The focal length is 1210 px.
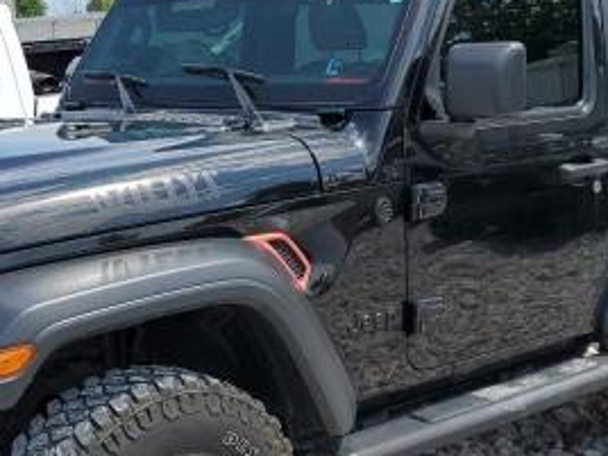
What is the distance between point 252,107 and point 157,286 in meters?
0.95

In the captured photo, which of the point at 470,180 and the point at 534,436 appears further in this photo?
the point at 534,436

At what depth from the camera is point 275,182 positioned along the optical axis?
3.16m

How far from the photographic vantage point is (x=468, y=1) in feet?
12.3

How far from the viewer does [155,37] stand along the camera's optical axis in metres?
4.21

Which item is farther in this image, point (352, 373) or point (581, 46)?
point (581, 46)

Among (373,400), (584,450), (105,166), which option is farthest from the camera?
(584,450)

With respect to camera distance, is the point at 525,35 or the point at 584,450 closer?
the point at 525,35

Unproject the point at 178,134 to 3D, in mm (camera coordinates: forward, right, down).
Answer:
(3424, -355, -261)

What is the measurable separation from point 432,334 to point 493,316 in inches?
11.7

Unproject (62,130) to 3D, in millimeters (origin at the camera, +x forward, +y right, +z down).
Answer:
(3597, -719, -290)

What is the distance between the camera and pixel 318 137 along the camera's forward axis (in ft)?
11.1

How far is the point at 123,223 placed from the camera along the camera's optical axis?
284 centimetres

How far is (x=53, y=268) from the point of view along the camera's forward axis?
2.72 m

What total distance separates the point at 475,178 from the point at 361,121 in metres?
0.45

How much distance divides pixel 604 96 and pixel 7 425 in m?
2.30

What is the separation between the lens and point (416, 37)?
3.54 meters

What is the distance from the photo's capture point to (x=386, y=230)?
3.44m

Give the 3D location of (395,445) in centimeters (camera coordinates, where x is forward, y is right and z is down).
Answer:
(338, 26, 61)

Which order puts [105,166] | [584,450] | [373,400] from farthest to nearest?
[584,450], [373,400], [105,166]

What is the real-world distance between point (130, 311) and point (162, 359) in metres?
0.56

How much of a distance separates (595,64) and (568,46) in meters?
0.13

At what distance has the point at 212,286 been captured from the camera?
2.86 m
